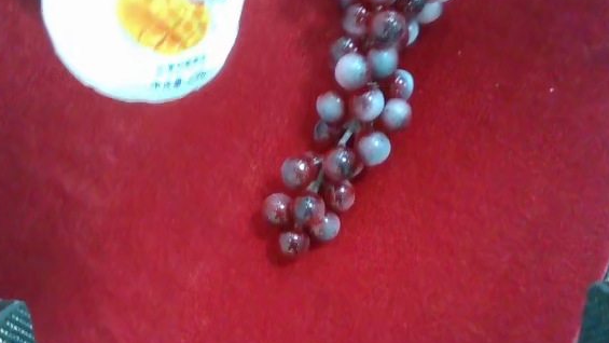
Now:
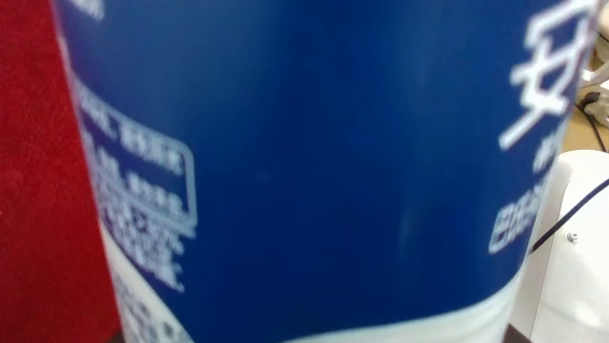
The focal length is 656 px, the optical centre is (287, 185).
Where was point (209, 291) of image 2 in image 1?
moved
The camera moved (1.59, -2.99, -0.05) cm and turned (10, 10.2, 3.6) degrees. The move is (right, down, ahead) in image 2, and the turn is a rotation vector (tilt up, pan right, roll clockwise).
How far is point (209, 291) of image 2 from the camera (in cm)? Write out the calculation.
In image 1: it moved, so can't triangulate
Estimated depth ≈ 6.2 cm
